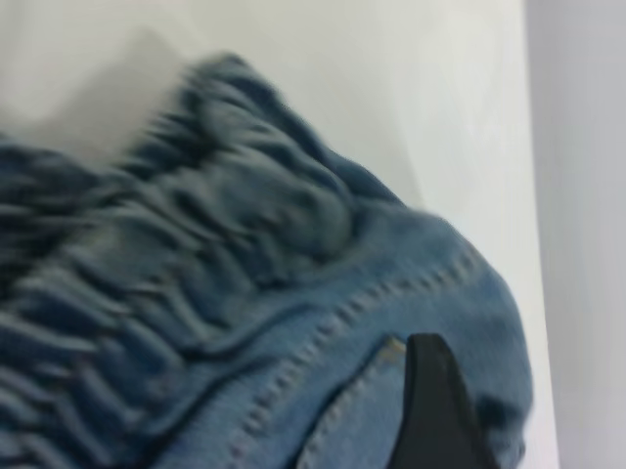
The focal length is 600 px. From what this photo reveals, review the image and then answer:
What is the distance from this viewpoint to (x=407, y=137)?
0.795ft

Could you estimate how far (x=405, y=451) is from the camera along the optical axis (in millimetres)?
86

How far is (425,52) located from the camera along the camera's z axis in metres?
0.241

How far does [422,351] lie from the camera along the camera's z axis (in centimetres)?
11.8

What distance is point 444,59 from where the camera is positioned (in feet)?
0.820

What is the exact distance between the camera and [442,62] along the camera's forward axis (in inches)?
9.82

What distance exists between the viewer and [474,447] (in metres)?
0.086

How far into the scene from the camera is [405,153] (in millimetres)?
244
